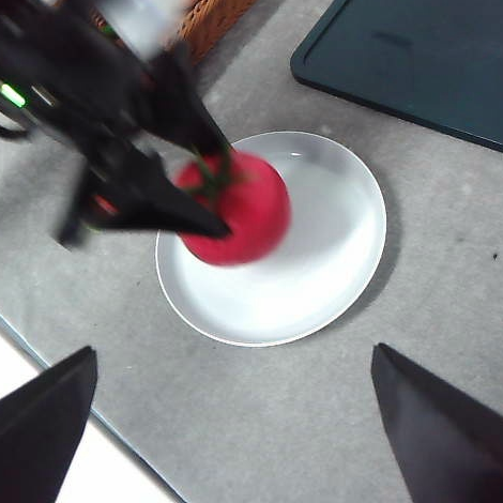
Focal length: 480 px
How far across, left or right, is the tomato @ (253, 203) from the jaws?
right by 1.1 centimeters
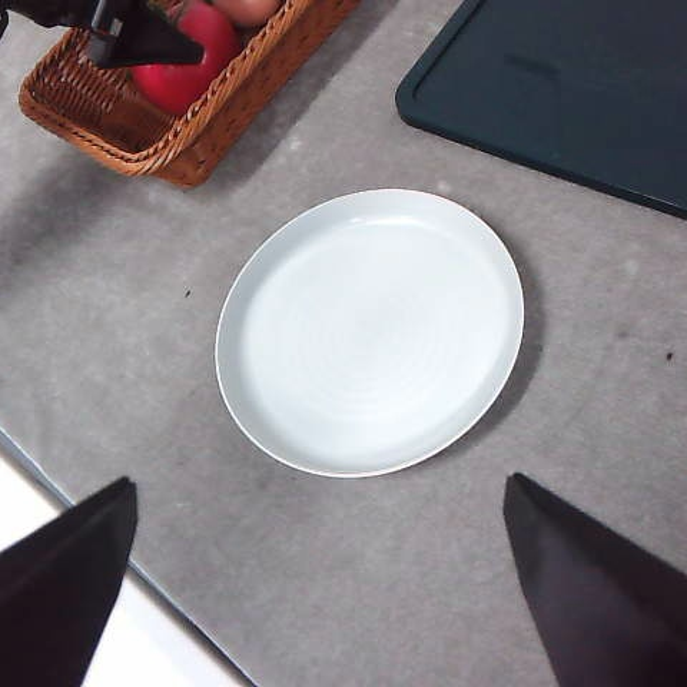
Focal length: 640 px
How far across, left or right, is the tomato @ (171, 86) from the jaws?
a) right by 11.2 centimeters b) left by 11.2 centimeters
b
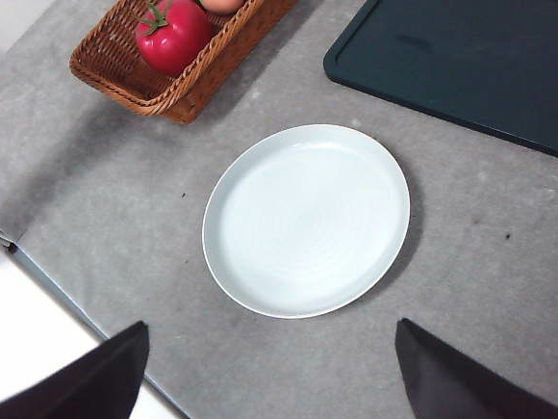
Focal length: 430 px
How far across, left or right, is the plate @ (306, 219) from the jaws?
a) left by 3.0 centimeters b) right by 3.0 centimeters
b
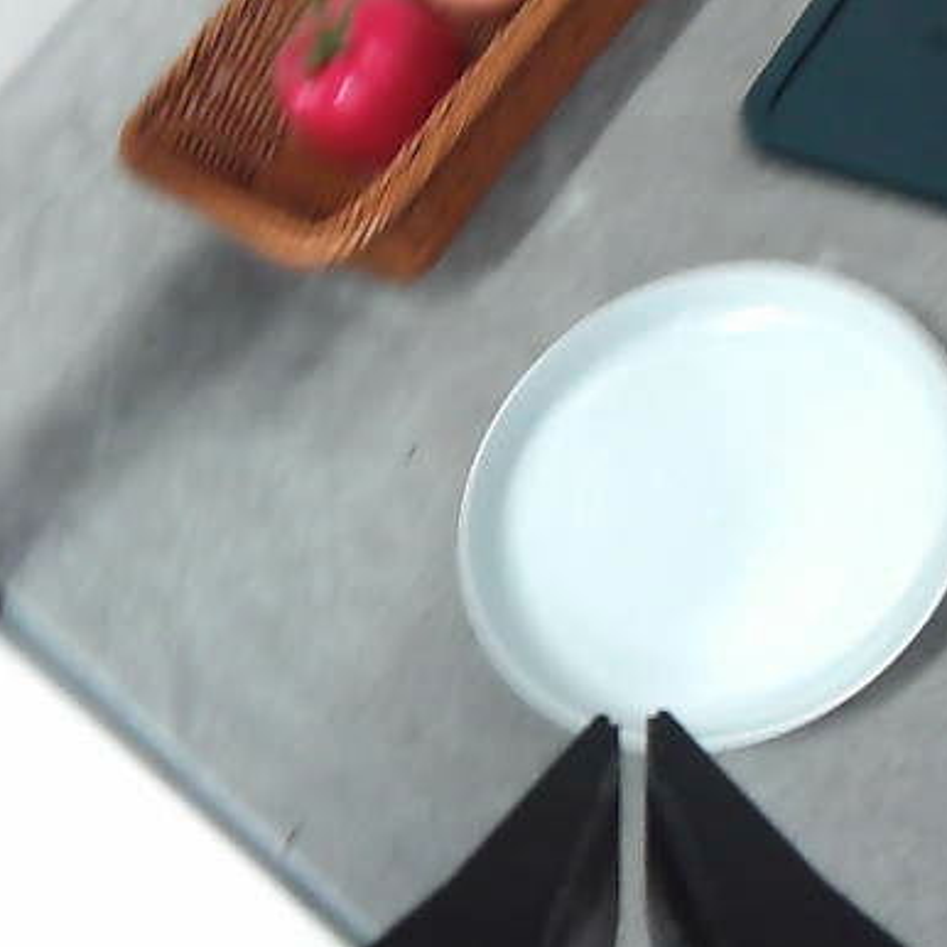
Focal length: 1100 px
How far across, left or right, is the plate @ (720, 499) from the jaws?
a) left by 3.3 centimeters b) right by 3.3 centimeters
b
